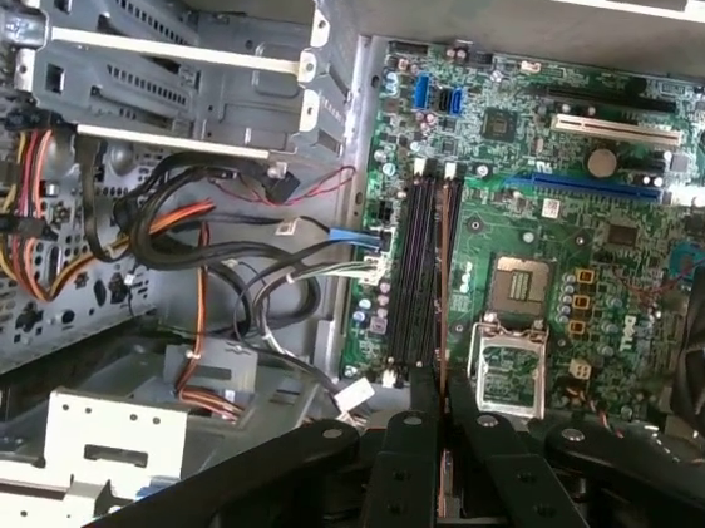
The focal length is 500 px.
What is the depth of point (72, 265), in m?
0.270
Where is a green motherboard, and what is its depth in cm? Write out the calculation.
Pixel: (583, 167)
Edges: (509, 403), (561, 64)
Size in pixels = √((561 - 509)² + (403 - 64)²) = 343 px
Real size ≈ 24.1 cm
Depth = focal length · real size / size in pixels = 500 · 24.1 / 343 = 35.1 cm
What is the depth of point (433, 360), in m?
0.352
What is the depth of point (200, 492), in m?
0.083
